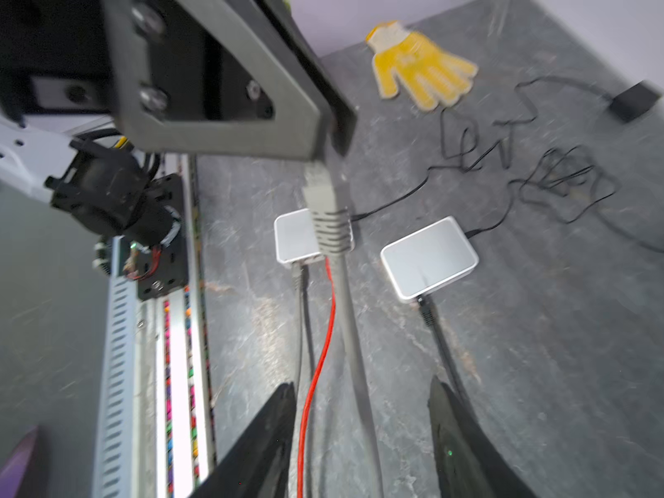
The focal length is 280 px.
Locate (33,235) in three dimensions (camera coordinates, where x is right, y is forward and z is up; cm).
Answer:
(-50.4, 53.5, 2.3)

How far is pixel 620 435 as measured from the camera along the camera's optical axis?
0.815 ft

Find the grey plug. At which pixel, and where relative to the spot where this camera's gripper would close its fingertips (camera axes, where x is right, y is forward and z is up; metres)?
[327, 206], offset (-0.010, -0.008, 0.060)

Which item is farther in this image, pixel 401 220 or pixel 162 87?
pixel 401 220

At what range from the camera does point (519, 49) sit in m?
0.455

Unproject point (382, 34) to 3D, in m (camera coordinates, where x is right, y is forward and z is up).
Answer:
(0.100, 0.525, 0.392)

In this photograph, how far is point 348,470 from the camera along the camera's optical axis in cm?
29.6

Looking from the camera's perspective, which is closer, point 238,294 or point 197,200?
point 238,294

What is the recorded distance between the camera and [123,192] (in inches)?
13.92

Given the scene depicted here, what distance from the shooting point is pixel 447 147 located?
413mm

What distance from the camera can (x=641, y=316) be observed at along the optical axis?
27.6 cm

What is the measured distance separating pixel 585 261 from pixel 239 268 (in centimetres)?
45.1

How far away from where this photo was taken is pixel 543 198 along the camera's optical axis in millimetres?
349

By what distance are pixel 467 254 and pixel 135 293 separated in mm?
462

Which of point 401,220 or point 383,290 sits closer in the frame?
point 383,290

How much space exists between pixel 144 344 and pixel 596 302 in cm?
56.3

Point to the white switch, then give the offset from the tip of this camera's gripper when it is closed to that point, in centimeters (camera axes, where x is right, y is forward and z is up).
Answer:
(429, 256), offset (11.2, 24.0, 3.9)

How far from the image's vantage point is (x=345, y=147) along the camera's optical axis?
3.49 inches

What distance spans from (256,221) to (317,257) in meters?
0.120
